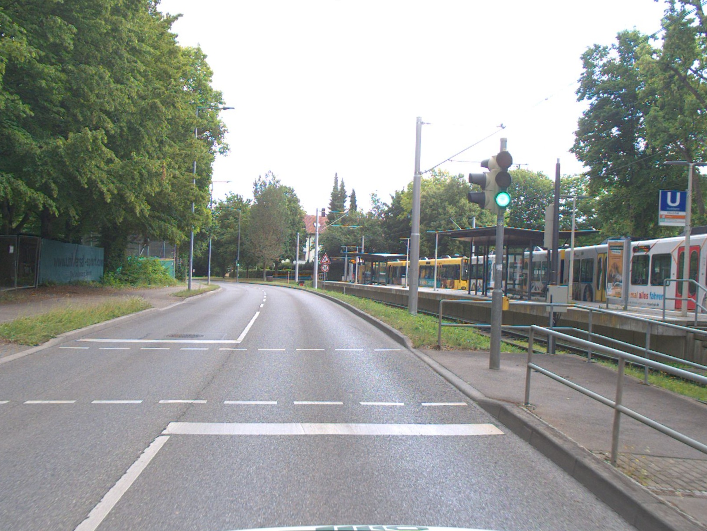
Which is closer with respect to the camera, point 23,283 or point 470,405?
point 470,405

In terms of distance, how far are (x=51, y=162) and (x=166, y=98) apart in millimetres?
5089

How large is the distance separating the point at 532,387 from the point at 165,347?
7380 mm

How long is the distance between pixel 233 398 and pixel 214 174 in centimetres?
3793

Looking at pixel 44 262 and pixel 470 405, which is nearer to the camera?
pixel 470 405

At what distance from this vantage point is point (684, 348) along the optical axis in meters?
17.2

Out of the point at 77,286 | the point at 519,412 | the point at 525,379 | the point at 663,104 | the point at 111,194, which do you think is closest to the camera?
the point at 519,412

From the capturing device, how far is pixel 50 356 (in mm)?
11965

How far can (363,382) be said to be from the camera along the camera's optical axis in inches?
386

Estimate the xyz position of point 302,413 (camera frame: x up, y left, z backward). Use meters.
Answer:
(-1.51, 0.55, -7.65)

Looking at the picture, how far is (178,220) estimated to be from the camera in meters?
32.7

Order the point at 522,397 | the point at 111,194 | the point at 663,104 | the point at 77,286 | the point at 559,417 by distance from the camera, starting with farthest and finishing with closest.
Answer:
the point at 663,104
the point at 77,286
the point at 111,194
the point at 522,397
the point at 559,417

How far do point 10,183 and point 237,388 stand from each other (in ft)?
40.5

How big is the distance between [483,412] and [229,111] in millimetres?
35686

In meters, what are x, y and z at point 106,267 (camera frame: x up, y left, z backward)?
(-0.10, 14.43, -41.27)

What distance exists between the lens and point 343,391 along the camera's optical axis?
9.10 meters

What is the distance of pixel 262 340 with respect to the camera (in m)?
15.3

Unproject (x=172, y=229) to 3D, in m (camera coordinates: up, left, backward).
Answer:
(1.49, 7.99, -31.22)

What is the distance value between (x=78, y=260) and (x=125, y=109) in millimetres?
14498

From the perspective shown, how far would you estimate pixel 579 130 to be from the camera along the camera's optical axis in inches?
1781

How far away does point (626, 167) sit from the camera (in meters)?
41.1

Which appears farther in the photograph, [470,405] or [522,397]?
[522,397]

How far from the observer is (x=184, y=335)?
1605 cm
